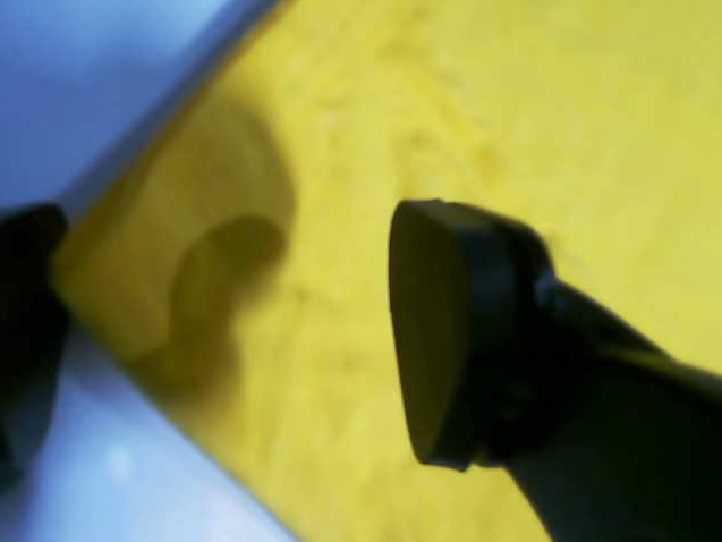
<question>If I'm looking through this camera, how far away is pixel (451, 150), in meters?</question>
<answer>Depth: 0.174m.</answer>
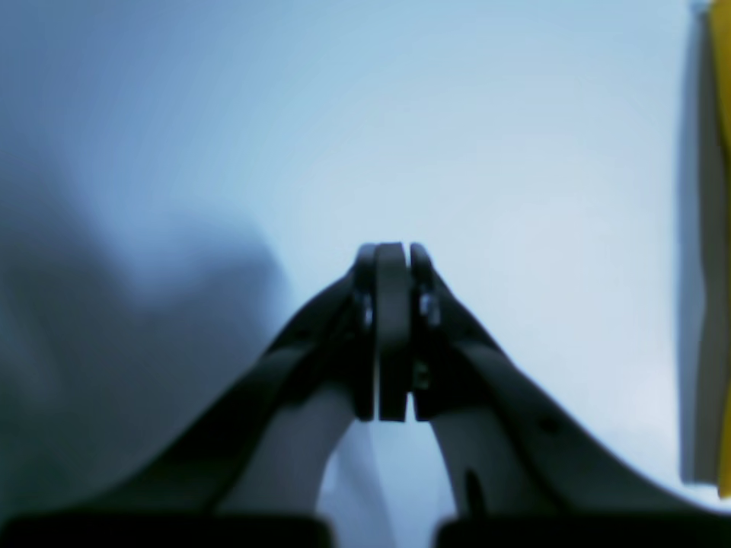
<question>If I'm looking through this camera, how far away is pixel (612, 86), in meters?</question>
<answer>Depth: 0.193m.</answer>
